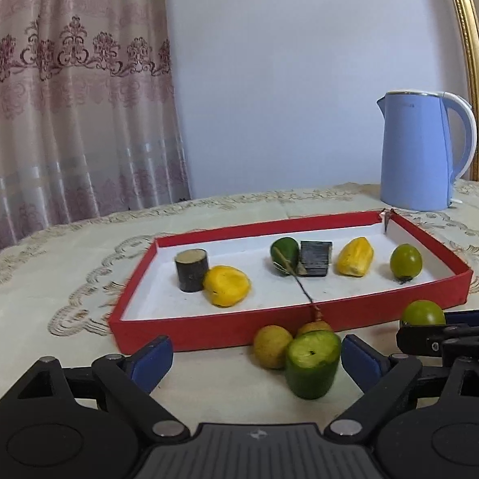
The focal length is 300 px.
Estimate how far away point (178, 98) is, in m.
1.25
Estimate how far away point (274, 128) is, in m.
1.23
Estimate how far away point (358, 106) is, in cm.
111.0
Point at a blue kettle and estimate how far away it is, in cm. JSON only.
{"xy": [418, 151], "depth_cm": 48.0}
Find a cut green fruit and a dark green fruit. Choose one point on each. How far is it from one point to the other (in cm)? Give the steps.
Cut green fruit: pixel (312, 368), depth: about 16.4 cm
Dark green fruit: pixel (284, 253), depth: about 31.8 cm
Difference across the image: about 7.1 cm
Depth difference = 31.8 - 16.4 = 15.4 cm
Total distance = sqrt(difference across the image^2 + depth difference^2) = sqrt(7.1^2 + 15.4^2) = 17.0 cm
